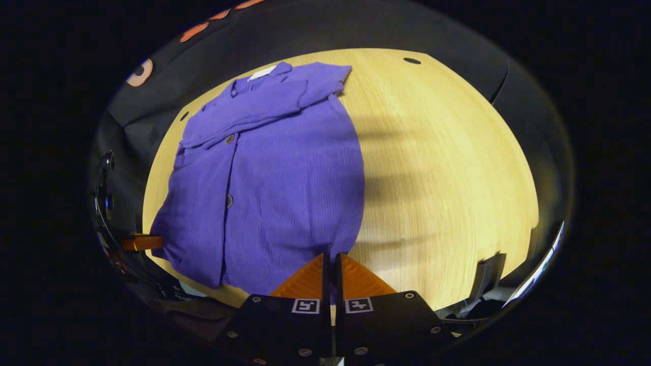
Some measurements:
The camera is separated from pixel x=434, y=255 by 0.147 metres.
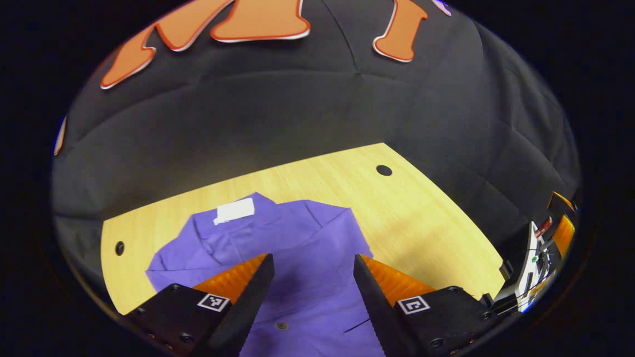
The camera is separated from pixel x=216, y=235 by 0.333 metres.
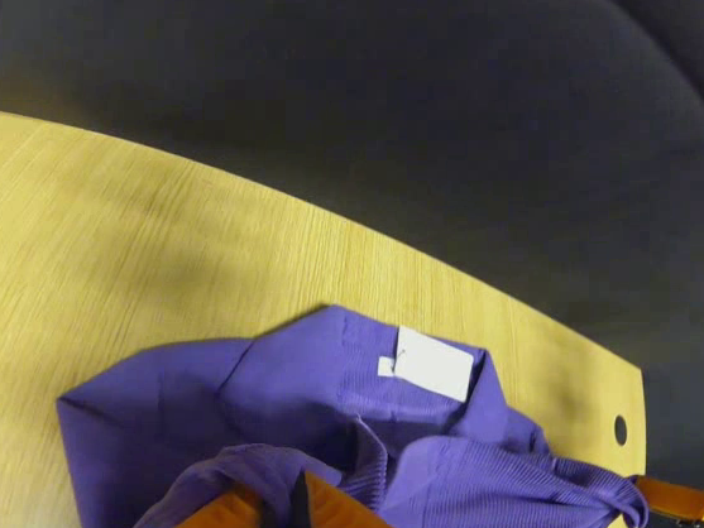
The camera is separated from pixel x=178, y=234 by 0.316 metres.
